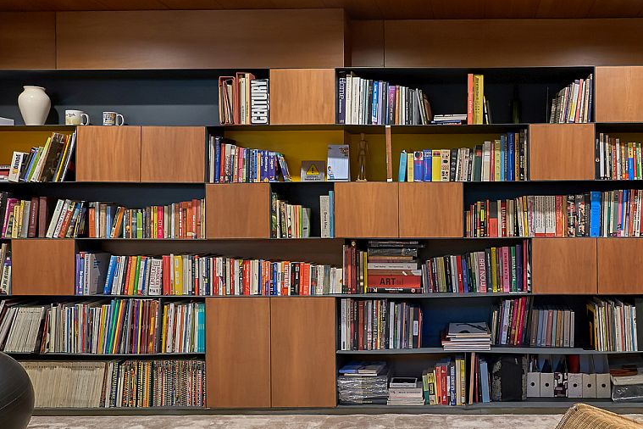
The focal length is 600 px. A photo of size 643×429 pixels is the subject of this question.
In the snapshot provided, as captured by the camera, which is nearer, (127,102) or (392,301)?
(392,301)

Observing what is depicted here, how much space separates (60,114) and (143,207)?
0.95 m

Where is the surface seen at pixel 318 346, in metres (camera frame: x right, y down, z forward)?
(0.00, 0.87, 4.00)

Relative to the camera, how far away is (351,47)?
14.5ft

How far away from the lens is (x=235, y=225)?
163 inches

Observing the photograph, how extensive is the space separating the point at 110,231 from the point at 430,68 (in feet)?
7.82

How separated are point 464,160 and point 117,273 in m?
2.42

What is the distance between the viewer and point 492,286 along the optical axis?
3.84 meters

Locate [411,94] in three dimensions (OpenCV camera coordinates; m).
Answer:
(0.61, -0.79, 3.98)

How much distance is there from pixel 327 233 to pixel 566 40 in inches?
85.5

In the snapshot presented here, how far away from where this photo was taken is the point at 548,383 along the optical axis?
149 inches

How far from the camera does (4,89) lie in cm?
489

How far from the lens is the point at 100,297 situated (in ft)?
14.5

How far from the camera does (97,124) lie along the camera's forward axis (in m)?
4.72

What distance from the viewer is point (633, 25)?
13.1ft

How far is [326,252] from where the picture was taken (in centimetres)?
437

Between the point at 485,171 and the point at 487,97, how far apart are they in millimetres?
705

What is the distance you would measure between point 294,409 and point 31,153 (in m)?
2.41

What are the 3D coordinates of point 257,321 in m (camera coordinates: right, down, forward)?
(-0.39, 0.70, 4.09)
